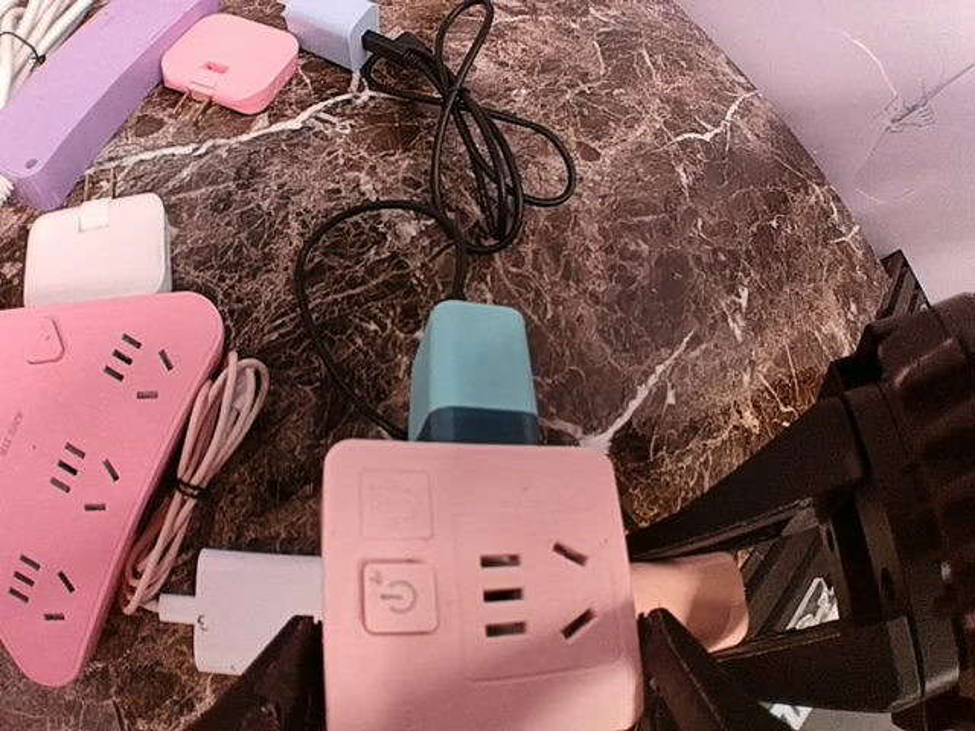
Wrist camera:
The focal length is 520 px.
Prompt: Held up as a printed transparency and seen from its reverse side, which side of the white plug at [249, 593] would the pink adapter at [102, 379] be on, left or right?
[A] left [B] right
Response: B

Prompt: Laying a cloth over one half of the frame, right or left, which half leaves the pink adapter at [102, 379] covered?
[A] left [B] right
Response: A

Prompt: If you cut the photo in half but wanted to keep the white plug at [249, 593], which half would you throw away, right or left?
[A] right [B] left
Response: A

